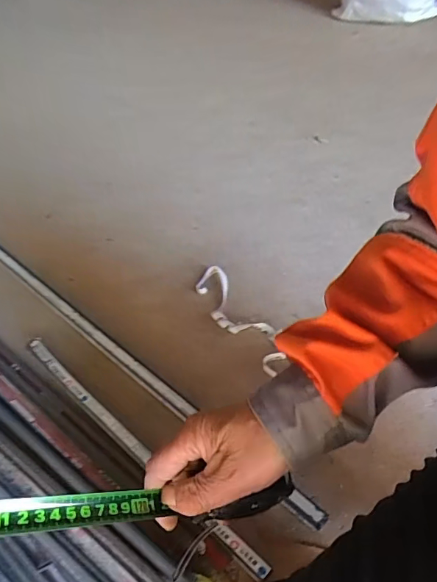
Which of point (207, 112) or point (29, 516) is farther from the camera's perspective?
point (207, 112)

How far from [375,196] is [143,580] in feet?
3.501

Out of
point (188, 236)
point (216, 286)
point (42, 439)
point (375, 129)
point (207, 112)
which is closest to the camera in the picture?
point (42, 439)

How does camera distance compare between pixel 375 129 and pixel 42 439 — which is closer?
pixel 42 439

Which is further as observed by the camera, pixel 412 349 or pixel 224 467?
pixel 412 349

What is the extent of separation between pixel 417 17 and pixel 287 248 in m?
1.481

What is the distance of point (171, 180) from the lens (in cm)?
137.3

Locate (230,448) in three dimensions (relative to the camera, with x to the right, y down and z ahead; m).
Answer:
(0.008, 0.106, 0.295)

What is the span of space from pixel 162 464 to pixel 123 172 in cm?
125.3

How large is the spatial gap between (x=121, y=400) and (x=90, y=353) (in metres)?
0.138

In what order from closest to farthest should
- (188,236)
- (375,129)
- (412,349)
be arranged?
(412,349) < (188,236) < (375,129)

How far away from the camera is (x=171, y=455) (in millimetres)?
322

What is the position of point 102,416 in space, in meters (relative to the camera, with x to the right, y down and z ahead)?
(-0.210, 0.228, 0.810)

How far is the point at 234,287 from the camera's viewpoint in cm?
106.0

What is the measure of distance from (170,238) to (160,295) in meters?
0.185

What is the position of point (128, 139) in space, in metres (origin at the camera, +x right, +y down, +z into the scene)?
(-0.298, -0.485, 1.634)

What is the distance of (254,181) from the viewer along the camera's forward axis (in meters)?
1.299

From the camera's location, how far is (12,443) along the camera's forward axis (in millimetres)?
792

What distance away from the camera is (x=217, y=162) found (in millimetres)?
1496

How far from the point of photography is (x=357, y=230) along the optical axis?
46.73 inches

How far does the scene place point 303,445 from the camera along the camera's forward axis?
29.2 centimetres

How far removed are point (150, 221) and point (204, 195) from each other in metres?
0.162

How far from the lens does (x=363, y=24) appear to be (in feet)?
6.654
